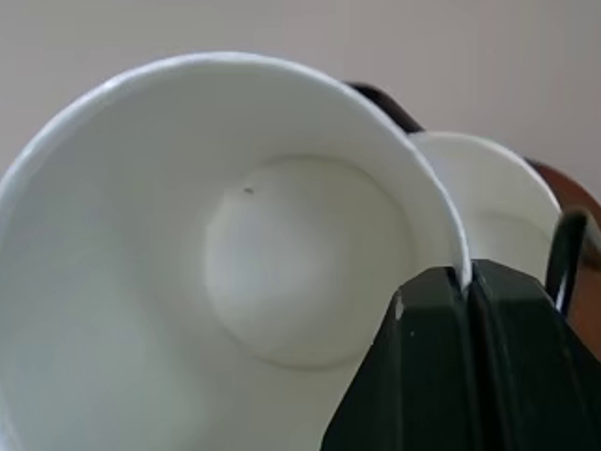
Depth comparison between the spot at (189, 336) and the spot at (167, 103): which is farther?
Answer: spot at (189, 336)
dist the spot at (183, 334) to the spot at (66, 123)? Answer in inches. No need to be exact. Digits only.
Answer: 2
Which one's nearer, the spot at (183, 334) or the spot at (53, 433)?
Answer: spot at (53, 433)
